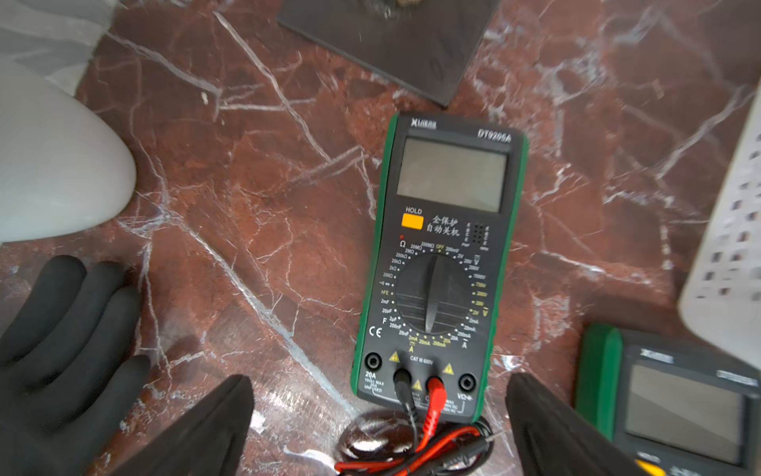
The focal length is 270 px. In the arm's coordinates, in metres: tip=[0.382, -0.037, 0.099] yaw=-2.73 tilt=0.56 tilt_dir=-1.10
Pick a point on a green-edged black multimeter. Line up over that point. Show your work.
Green-edged black multimeter: at (453, 161)
Where the gripper would land: (382, 337)
Offset right in the image ~ 0.043 m
Offset up in the image ~ 0.099 m
Image right, in the arm's axes = (cos(yaw), sin(yaw)) = (cos(-2.73), sin(-2.73)) = (-0.916, -0.400)
Image up, in the arm's axes = (-sin(yaw), cos(yaw)) = (0.400, -0.916)
Move = offset right * image right + offset up * image up = 0.043 * (-0.916, -0.400) + 0.099 * (0.400, -0.916) = (0.000, -0.108) m
Goal = tip + move = (0.382, -0.037) + (0.000, -0.108) = (0.382, -0.145) m
Distance to move = sqrt(0.000**2 + (-0.108)**2) = 0.108 m
Lined up before moving (within 0.02 m)? 0.108 >= 0.02, so no
